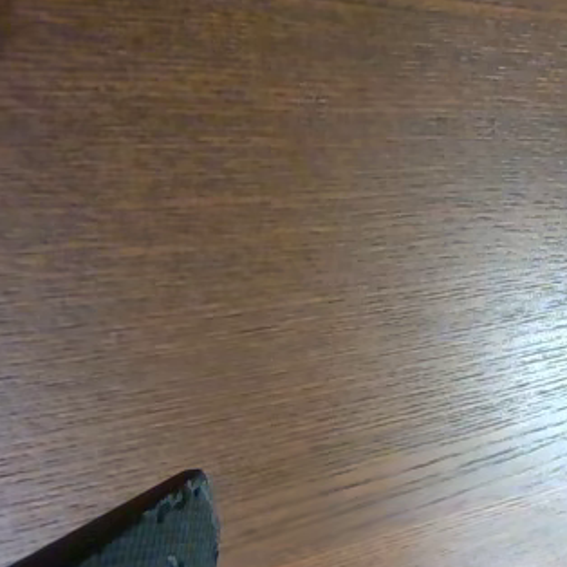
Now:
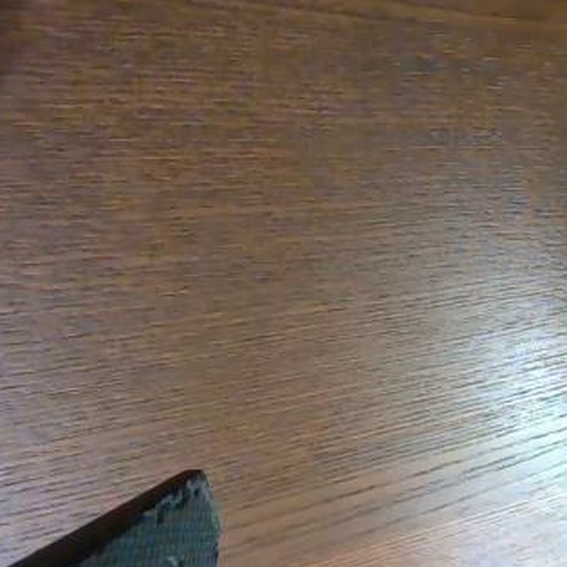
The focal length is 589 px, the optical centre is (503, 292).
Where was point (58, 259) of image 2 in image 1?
[53, 248]
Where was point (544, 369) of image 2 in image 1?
[543, 362]
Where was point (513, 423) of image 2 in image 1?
[512, 416]
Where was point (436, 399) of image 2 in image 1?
[434, 392]
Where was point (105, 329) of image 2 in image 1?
[101, 320]
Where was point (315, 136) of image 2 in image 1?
[312, 125]
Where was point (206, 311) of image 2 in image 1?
[203, 302]
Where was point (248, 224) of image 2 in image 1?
[245, 214]
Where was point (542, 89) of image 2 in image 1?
[542, 79]
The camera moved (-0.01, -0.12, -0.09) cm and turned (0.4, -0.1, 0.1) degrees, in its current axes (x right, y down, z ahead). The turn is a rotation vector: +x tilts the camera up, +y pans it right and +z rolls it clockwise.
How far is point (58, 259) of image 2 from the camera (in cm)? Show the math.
Same point in image 1: (53, 248)
Lens distortion: too large to triangulate
Depth by eye: about 12.8 cm
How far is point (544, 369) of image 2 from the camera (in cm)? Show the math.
Same point in image 1: (543, 362)
Lens distortion: small
Corrected for the turn = (543, 362) rotated by (-0.4, 0.1, -0.1) degrees = (544, 366)
Shift in y = 366 - 369 = -3 px, too small to triangulate
Depth by eye: about 21.0 cm
